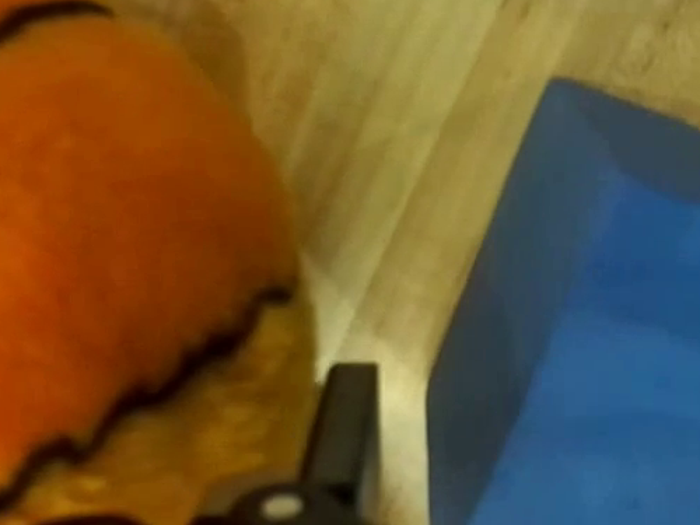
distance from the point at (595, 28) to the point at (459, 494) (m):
0.095
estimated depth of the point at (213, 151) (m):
0.153
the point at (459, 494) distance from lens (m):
0.159
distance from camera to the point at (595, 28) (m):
0.196
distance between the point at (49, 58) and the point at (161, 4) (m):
0.061
